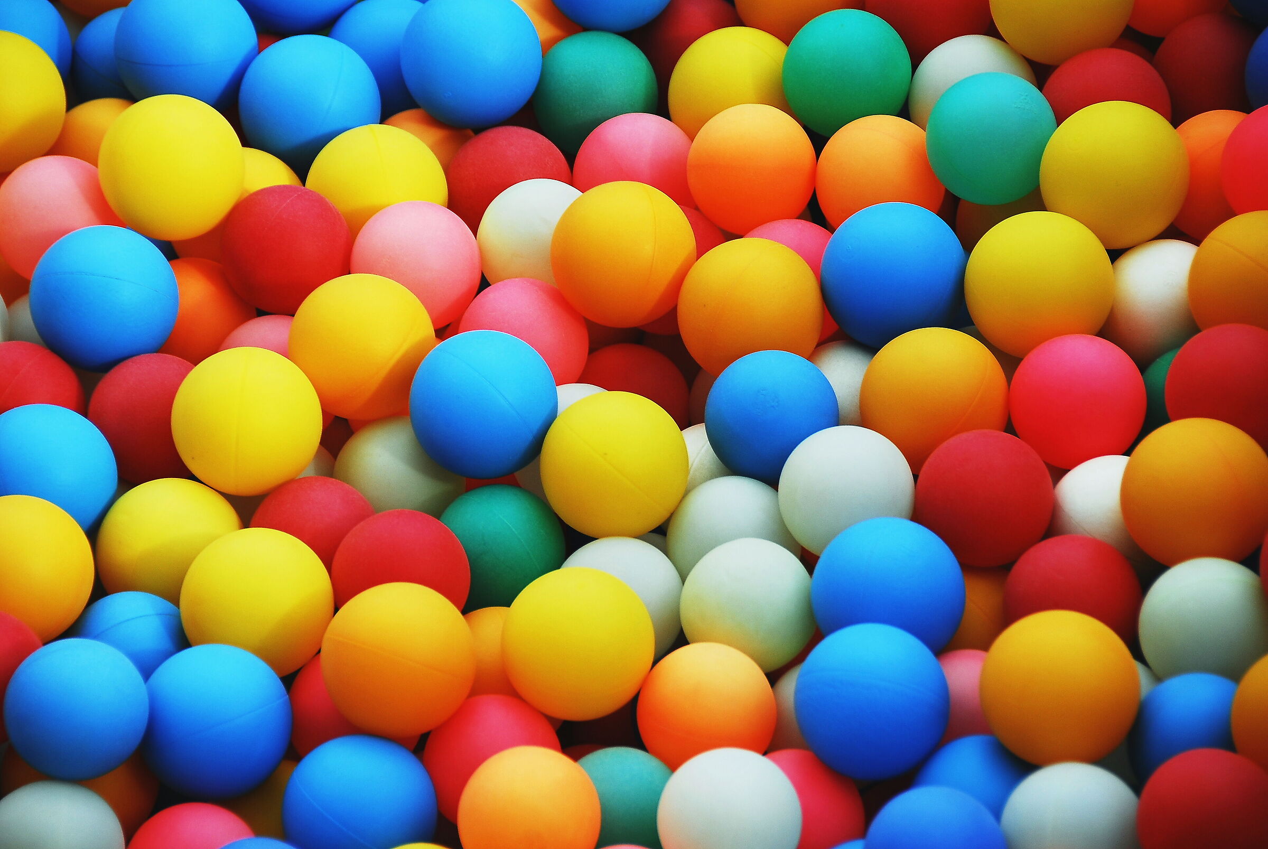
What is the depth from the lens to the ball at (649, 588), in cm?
345.2
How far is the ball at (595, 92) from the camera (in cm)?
366.0
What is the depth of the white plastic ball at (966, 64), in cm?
359.9
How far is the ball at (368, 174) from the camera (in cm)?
363.8
